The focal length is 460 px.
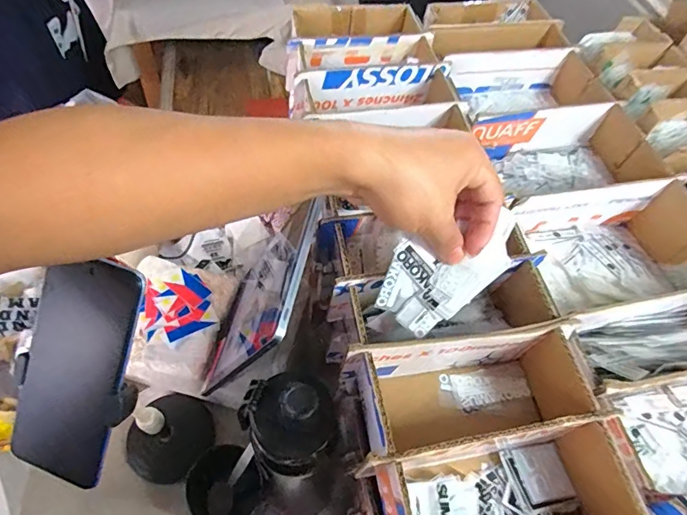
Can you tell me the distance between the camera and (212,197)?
25.6cm

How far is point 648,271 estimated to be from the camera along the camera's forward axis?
18.79 inches

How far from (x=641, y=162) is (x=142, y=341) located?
0.593 metres

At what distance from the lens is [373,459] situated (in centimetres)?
29.6

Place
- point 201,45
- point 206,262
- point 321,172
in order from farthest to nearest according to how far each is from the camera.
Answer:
point 201,45 → point 206,262 → point 321,172

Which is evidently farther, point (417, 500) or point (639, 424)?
point (639, 424)

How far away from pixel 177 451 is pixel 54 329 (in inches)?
11.70

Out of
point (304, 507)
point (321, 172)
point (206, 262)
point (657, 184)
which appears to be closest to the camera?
point (321, 172)

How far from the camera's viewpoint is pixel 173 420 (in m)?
0.590

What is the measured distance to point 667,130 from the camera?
1.765 feet

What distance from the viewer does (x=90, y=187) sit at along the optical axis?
22.6 centimetres

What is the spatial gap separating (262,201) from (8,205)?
129 mm

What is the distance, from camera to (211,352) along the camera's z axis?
21.44 inches

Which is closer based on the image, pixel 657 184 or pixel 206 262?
pixel 657 184

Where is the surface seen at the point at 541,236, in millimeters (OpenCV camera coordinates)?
(203, -21, 493)

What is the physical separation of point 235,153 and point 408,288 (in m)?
0.171

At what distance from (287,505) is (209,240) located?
0.411 m

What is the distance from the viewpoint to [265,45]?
1.116 metres

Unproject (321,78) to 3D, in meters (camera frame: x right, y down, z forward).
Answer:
(-0.025, -0.200, 0.525)

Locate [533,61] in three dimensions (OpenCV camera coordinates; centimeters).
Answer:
(23.4, -24.2, 59.6)

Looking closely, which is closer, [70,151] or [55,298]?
[70,151]

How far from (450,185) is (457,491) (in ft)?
0.724

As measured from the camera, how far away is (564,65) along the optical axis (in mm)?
599
